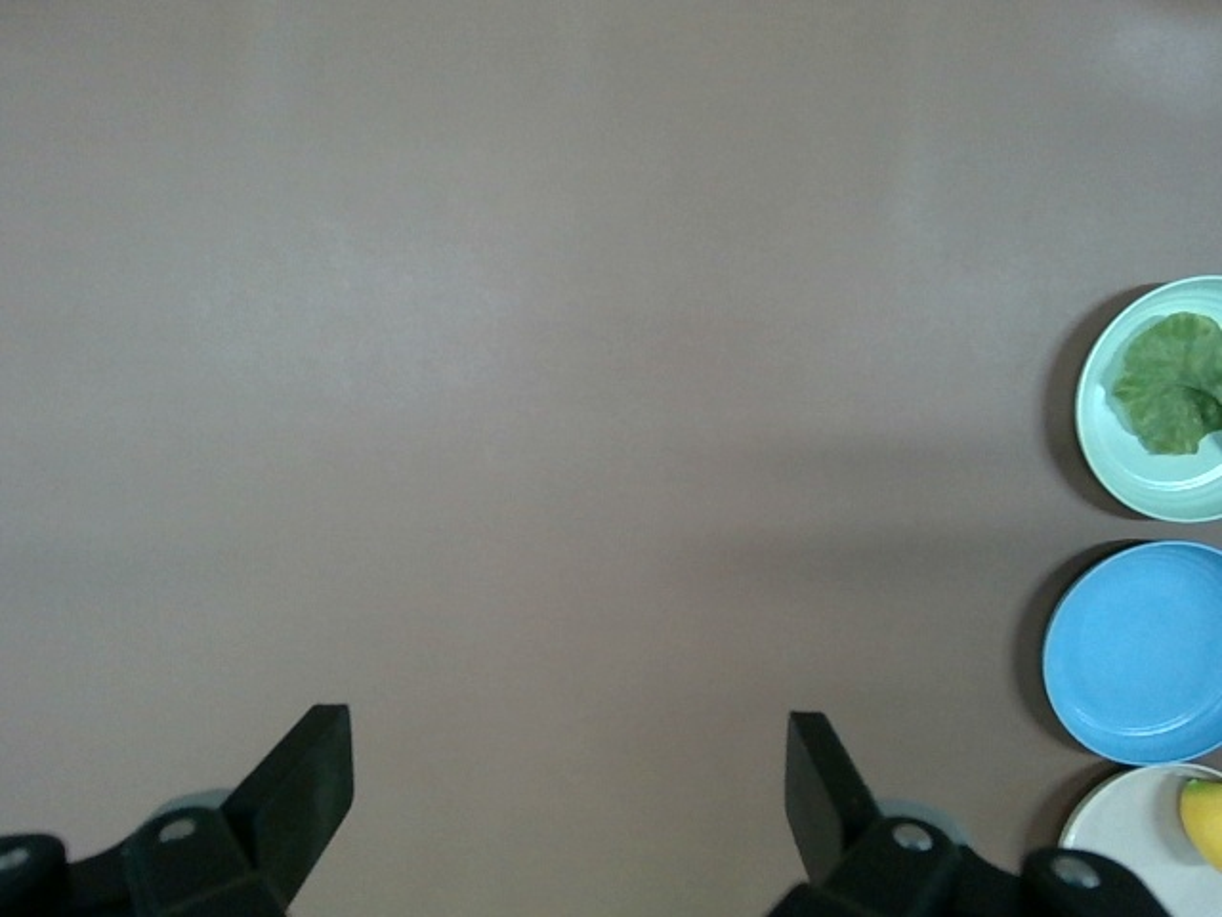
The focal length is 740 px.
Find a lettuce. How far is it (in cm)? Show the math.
Position in the image: (1167, 383)
Endpoints: (1166, 318), (1166, 453)
Size in pixels = 453 - 318 = 135 px
True size: about 11.1 cm
Distance from the camera = focal length * true size / size in pixels = 740 * 11.1 / 135 = 60.8 cm
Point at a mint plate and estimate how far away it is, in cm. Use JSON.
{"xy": [1093, 430], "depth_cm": 60.6}
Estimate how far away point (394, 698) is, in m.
0.64
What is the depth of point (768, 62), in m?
0.58
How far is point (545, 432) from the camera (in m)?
0.61
